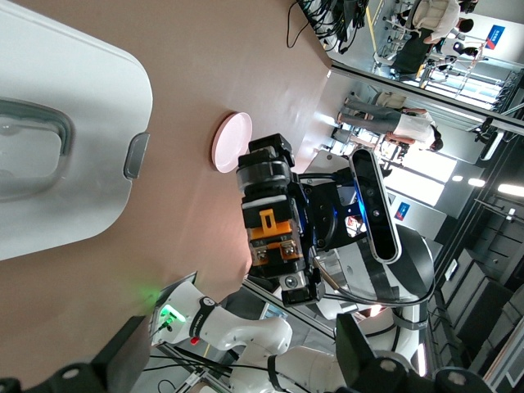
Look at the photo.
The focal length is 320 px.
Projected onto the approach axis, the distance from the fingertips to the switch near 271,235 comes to 6.1 cm.
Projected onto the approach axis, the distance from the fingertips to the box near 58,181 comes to 18.3 cm.
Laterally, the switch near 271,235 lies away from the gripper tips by 1.5 cm to the right.
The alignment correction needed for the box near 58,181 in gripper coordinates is 21.4 cm to the left and 6.7 cm up.
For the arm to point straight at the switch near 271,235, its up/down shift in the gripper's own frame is 3.2 cm up.
